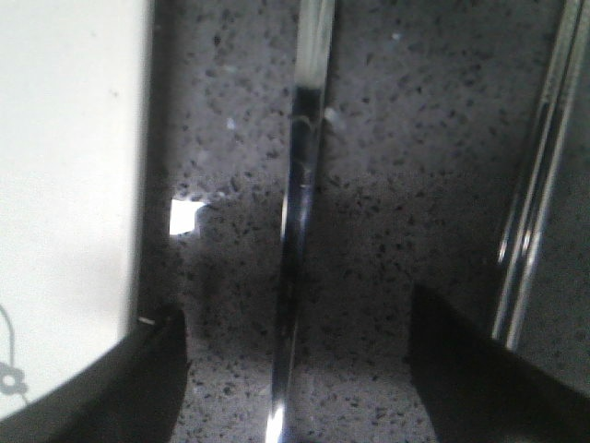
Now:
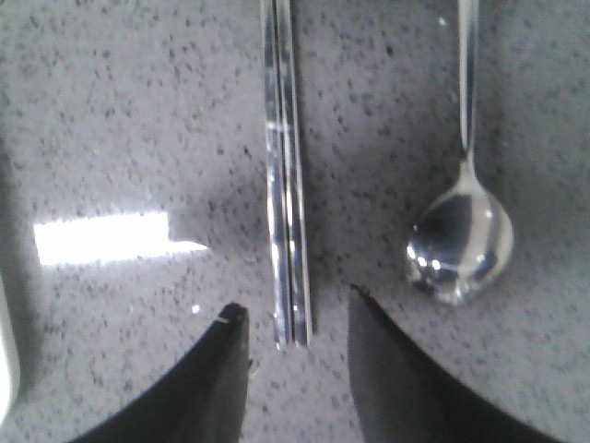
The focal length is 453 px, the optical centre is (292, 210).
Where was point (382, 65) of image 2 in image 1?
out of view
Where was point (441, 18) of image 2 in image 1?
out of view
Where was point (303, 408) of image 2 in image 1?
out of view
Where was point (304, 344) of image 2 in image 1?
out of view
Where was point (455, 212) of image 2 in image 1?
out of view
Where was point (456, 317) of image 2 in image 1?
out of view
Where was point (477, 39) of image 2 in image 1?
out of view
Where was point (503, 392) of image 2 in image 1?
out of view
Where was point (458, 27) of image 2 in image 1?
out of view
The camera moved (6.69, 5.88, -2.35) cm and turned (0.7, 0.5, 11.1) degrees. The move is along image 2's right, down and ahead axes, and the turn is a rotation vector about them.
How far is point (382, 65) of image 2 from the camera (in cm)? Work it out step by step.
Same point in image 1: out of view, so can't triangulate
Depth ≈ 15.4 cm
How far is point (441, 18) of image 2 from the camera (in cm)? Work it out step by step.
Same point in image 1: out of view, so can't triangulate
Depth ≈ 15.2 cm
